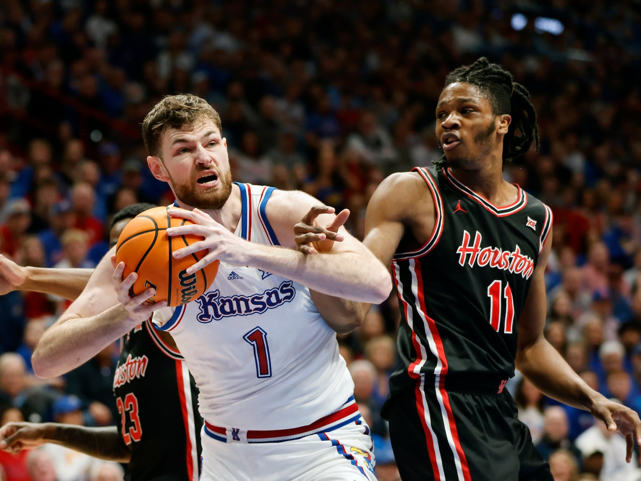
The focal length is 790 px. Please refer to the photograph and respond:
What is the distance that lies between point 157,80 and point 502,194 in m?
8.59

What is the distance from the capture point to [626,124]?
52.9ft

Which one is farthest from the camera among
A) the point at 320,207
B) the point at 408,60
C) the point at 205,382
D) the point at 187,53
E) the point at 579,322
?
the point at 408,60

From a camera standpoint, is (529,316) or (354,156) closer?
(529,316)

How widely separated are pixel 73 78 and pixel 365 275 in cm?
913

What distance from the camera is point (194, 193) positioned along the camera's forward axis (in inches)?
133

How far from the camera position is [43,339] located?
326 cm

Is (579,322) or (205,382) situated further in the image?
(579,322)

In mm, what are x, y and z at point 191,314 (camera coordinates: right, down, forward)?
(-556, 320, 3401)

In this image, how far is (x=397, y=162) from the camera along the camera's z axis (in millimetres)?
13206

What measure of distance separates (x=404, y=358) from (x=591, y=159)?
12445 mm

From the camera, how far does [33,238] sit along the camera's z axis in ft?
26.8

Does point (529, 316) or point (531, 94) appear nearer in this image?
point (529, 316)

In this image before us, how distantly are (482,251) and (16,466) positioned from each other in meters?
5.08

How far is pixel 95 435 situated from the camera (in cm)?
459

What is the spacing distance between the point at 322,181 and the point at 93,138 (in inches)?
129

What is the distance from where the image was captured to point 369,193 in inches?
446

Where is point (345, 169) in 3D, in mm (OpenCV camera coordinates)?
(370, -1065, 11858)

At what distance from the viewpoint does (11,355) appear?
7.32 metres

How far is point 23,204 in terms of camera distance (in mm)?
8878

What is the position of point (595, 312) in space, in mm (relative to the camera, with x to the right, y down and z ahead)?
(3732, 973, 10809)

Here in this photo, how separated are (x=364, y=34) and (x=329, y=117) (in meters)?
2.80

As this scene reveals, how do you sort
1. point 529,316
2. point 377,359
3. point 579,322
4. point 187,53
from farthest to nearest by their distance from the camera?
point 187,53 → point 579,322 → point 377,359 → point 529,316
